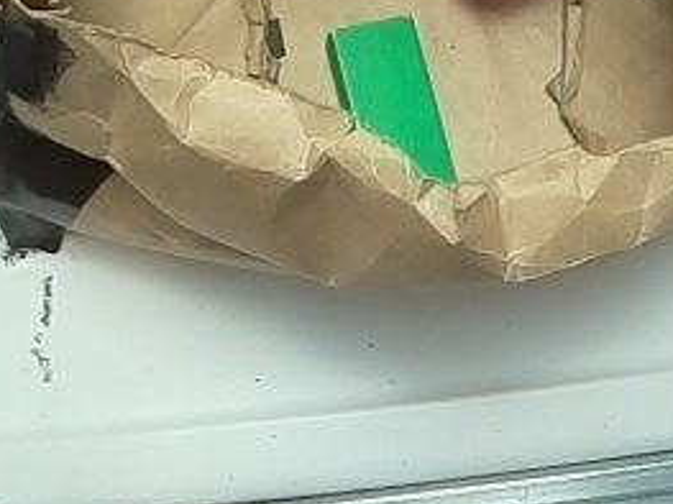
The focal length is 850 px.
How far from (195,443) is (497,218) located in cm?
15.2

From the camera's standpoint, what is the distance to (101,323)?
0.296 m

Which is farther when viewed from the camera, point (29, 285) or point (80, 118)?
point (29, 285)

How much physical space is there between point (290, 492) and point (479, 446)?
0.067 m

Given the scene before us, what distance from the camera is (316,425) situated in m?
0.291

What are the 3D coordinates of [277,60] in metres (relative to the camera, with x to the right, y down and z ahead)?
(-0.020, -0.065, 0.288)

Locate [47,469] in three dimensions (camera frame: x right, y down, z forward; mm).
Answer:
(-101, 76, 293)

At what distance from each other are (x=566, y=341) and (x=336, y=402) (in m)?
0.082

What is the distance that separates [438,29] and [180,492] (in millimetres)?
183

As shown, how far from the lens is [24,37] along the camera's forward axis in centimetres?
19.0

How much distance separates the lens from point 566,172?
0.192 m

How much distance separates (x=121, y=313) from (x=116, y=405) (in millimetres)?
32

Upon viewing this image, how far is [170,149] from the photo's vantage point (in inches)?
7.51

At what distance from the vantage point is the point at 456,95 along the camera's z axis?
28.8 centimetres

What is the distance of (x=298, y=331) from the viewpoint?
0.293 metres

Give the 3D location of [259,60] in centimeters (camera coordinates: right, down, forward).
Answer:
(-2.6, -6.5, 28.8)

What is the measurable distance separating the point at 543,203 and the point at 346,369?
0.122m

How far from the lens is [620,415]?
28.8 centimetres

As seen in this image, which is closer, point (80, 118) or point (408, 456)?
point (80, 118)

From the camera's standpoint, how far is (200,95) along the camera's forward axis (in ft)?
0.615
